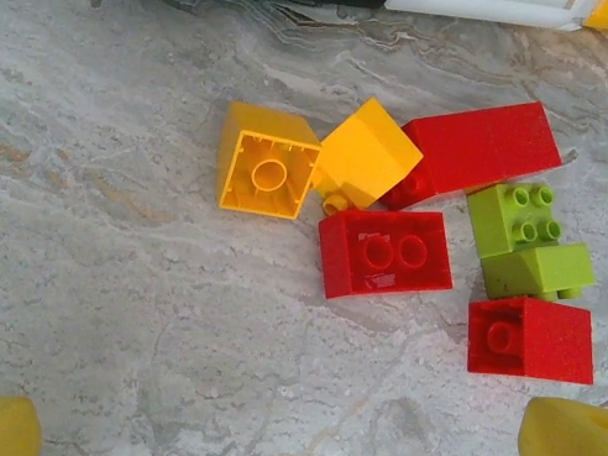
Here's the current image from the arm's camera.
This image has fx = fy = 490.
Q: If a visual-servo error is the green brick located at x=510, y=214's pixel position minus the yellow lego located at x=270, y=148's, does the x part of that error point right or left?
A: right
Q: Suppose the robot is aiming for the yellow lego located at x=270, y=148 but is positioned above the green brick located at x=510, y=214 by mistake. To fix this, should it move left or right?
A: left
